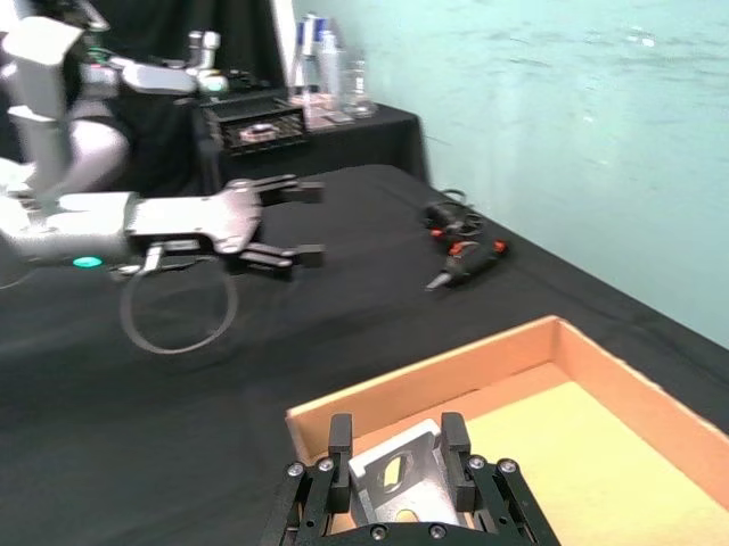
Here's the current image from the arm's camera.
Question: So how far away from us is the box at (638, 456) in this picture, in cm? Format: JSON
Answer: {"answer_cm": 26.7}

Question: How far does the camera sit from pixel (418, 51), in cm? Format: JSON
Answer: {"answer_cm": 118.7}

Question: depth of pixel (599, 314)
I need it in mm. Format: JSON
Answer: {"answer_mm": 390}

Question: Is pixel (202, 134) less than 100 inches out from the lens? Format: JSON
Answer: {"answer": true}

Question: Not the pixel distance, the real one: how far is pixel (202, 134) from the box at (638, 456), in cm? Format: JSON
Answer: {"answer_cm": 127.9}

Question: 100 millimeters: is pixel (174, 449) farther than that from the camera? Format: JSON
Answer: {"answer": true}

